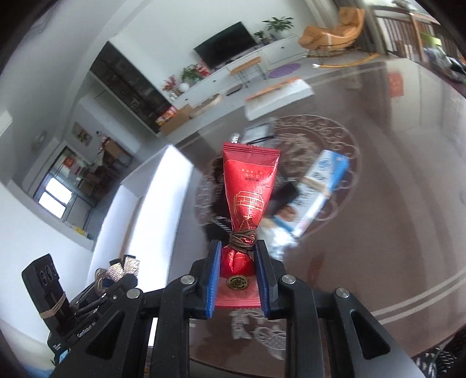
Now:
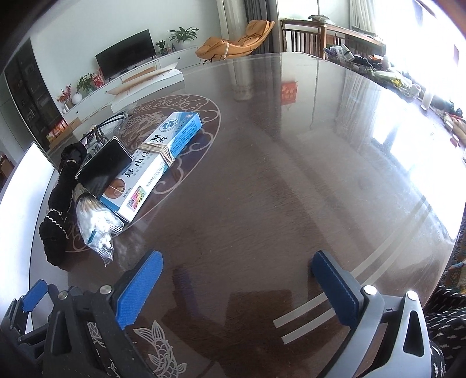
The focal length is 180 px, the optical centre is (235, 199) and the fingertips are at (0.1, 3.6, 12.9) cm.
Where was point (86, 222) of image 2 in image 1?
[269, 238]
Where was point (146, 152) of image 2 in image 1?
[310, 188]
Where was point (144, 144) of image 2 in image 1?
[306, 179]
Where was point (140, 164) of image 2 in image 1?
[307, 198]
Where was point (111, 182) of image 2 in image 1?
[282, 207]
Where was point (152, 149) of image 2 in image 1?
[315, 185]
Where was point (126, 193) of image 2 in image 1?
[299, 220]
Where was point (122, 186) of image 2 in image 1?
[294, 213]
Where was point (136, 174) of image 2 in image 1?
[305, 206]
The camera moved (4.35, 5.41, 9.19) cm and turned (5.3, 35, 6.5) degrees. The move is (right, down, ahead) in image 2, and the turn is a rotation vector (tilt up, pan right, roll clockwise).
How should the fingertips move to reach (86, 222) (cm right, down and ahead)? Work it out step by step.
Same point in image 1: (269, 238)
Lens distortion: too large to triangulate
Depth ≈ 11.3 cm
Right of the camera ≈ -12.8 cm
Down from the camera ≈ 1.9 cm
Offset = (right, down, depth) − fingertips = (-12.8, 1.9, 11.3) − (0.1, 3.6, 12.9) = (-12.9, -1.7, -1.6) cm
If I closed now, would that point be between the fingertips? no
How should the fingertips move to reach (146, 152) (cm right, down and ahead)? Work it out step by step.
Same point in image 1: (310, 188)
Lens distortion: too large to triangulate
Depth ≈ 17.0 cm
Right of the camera ≈ -9.5 cm
Down from the camera ≈ -5.0 cm
Offset = (right, down, depth) − fingertips = (-9.5, -5.0, 17.0) − (0.1, 3.6, 12.9) = (-9.6, -8.6, 4.1) cm
If I closed now, would that point be between the fingertips? no
